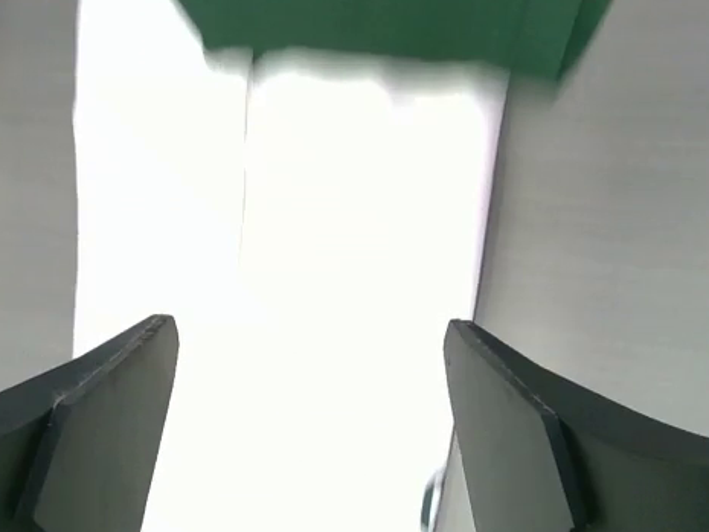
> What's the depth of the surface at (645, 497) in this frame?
Close to 0.060 metres.
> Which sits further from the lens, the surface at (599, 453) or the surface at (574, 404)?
That would be the surface at (574, 404).
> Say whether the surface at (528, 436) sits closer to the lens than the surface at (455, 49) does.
Yes.
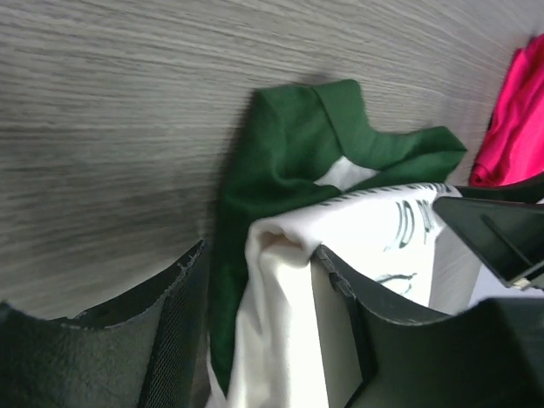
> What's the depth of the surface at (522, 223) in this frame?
Close to 0.252 metres.
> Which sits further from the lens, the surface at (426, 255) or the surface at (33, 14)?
That would be the surface at (426, 255).
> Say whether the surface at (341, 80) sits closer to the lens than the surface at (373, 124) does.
Yes.
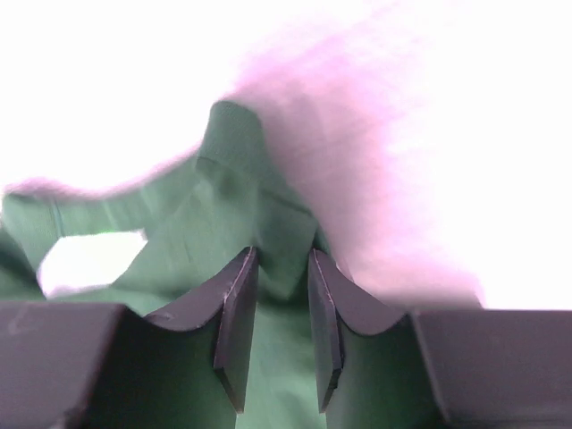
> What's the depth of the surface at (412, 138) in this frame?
Close to 0.124 metres.
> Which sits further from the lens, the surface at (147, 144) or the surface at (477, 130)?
That would be the surface at (147, 144).
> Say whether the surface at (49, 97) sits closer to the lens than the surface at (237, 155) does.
No.
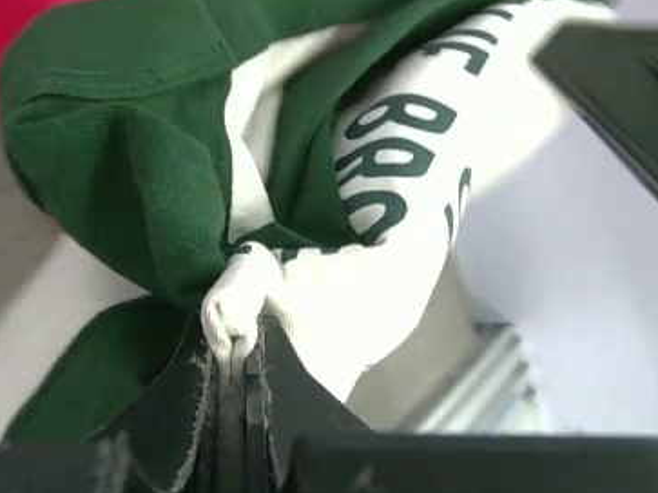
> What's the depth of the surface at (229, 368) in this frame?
Close to 0.117 metres.
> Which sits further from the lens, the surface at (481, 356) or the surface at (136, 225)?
That would be the surface at (481, 356).
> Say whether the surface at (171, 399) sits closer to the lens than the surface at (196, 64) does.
Yes.
